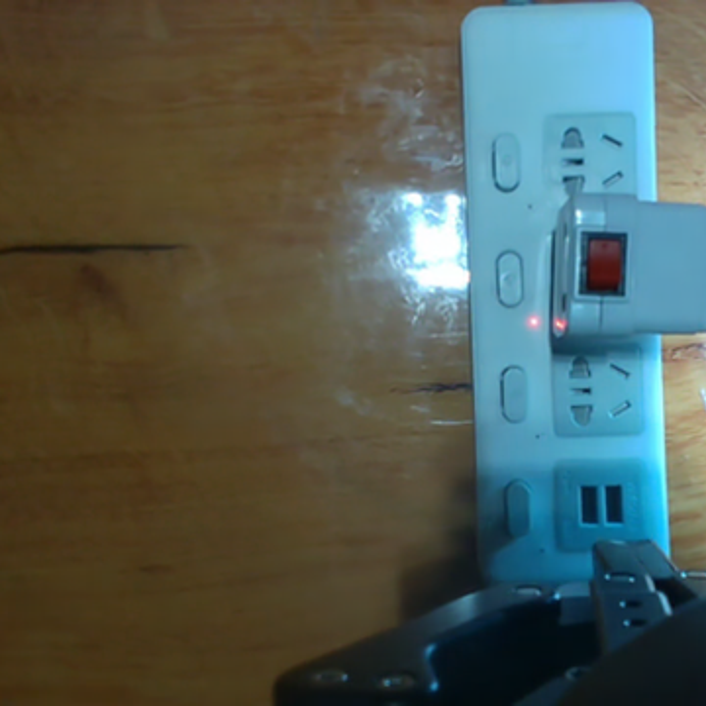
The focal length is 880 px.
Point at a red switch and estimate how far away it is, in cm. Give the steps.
Pixel: (605, 253)
Opposite edges: (604, 238), (604, 293)
Apparent size = 293 - 238 = 55 px
Actual size ≈ 1.6 cm
Distance = focal length · actual size / apparent size = 880 · 1.6 / 55 = 25.6 cm
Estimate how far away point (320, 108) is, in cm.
35.5
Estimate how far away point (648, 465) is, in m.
0.33
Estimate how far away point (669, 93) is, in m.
0.35
